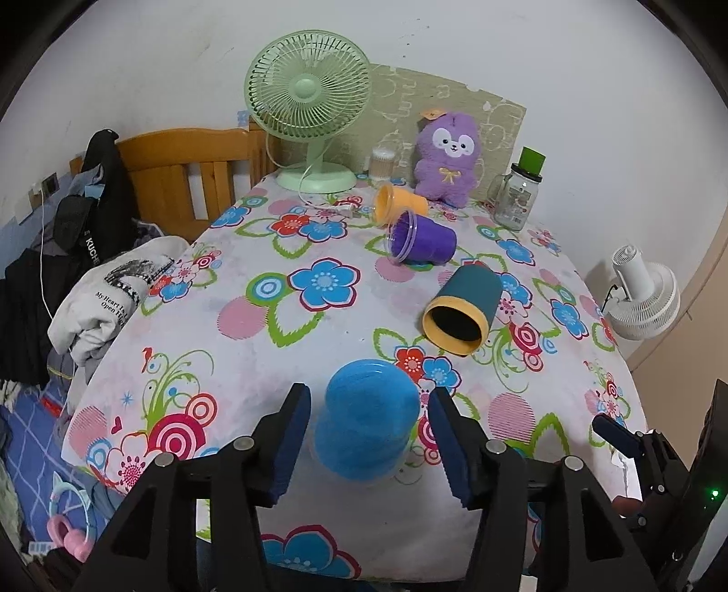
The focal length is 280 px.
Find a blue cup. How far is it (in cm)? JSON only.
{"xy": [367, 417], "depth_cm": 13.6}
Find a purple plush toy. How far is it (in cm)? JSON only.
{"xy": [448, 160], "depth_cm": 49.3}
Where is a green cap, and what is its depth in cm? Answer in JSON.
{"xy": [532, 160], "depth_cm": 42.4}
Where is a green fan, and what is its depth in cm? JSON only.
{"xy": [310, 105], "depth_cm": 35.0}
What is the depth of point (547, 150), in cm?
50.1
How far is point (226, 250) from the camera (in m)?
0.347
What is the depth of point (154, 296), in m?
0.272
